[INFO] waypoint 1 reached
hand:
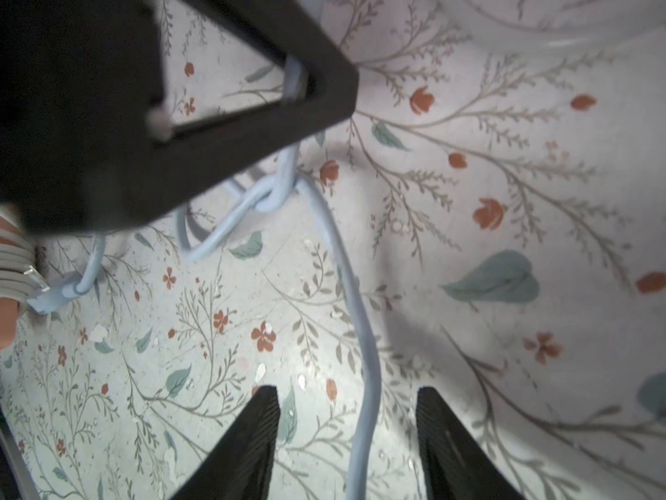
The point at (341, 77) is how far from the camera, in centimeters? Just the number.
8.8
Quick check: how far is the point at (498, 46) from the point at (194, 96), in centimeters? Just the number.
19.2
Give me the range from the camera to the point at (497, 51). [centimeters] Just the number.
10.9
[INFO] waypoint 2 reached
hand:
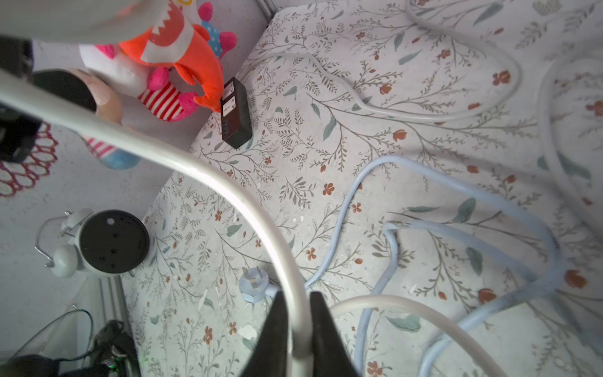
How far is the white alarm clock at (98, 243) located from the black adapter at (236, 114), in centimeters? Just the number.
32.6
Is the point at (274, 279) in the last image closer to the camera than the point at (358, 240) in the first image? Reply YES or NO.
NO
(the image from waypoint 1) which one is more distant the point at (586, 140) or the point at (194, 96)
point at (194, 96)
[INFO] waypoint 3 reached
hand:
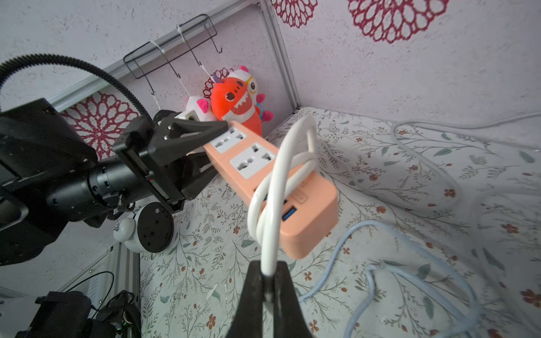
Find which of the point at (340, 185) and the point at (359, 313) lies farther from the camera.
point at (340, 185)
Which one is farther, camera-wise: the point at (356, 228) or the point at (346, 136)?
point at (346, 136)
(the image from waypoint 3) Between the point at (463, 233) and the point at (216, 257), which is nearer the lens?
point at (463, 233)
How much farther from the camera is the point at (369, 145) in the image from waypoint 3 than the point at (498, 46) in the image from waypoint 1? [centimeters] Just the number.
35.6
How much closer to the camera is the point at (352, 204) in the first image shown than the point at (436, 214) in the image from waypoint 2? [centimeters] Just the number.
6.8
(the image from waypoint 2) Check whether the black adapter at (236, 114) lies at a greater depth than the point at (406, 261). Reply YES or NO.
YES
